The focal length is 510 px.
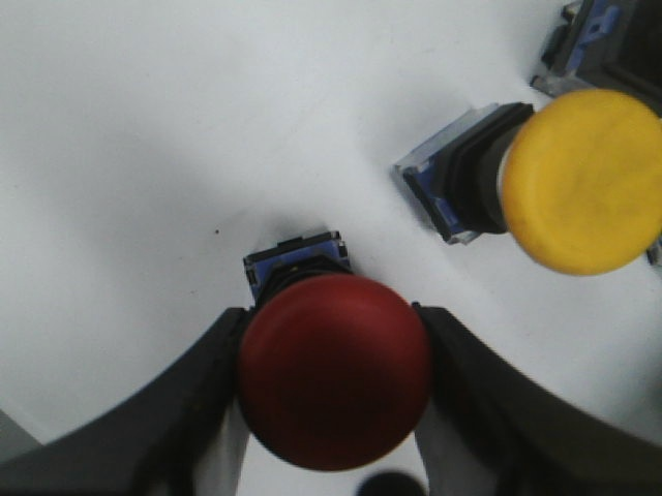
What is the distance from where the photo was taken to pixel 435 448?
0.103 metres

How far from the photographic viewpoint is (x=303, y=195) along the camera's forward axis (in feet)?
0.543

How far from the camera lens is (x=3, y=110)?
14.7cm

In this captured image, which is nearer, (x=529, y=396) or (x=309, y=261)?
(x=529, y=396)

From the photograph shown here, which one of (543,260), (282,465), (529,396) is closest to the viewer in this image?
(529,396)

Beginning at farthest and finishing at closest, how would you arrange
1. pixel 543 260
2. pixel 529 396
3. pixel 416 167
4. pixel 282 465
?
pixel 282 465
pixel 416 167
pixel 543 260
pixel 529 396

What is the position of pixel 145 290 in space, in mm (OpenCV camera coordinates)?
(-59, 21, 161)

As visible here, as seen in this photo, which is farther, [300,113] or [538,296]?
[538,296]

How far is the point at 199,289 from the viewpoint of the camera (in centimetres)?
16.4

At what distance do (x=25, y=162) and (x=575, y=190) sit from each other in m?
0.147

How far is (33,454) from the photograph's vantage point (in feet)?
0.208

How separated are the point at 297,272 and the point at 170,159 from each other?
0.054 metres

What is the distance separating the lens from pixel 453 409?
0.092 metres

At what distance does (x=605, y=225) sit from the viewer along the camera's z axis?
10.3cm

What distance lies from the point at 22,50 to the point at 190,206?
64mm

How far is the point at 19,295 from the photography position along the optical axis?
0.507ft

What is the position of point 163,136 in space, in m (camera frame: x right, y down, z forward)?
(-0.051, -0.027, 0.156)

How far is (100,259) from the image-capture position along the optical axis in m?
0.157

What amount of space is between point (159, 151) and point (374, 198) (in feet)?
0.229

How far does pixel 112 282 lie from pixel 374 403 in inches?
3.92

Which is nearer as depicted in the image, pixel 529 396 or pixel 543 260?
pixel 529 396

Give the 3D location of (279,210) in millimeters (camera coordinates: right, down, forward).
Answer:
(-17, -5, 165)

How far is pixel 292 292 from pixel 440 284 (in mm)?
91
